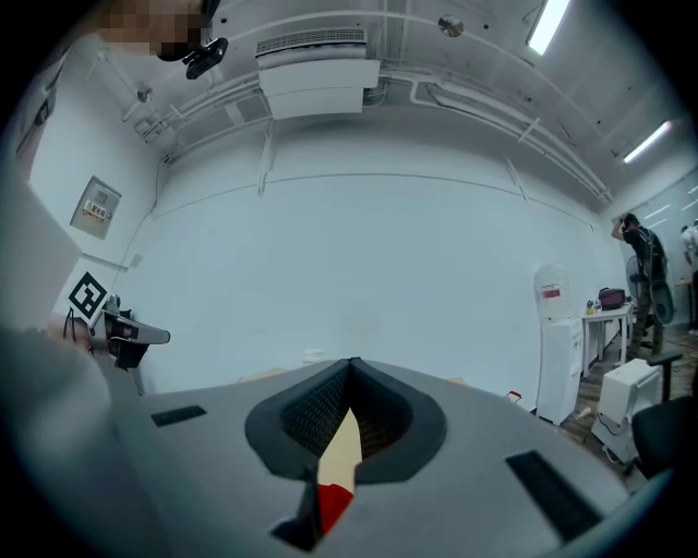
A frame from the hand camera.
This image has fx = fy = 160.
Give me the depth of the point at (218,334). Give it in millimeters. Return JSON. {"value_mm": 923}
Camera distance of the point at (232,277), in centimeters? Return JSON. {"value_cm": 100.6}
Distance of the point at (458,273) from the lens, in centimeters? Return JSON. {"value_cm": 99.4}
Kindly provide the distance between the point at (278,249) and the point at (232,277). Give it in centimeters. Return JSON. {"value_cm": 38.7}
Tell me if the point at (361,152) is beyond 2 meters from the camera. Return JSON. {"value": false}
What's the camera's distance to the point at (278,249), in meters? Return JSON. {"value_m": 1.042}
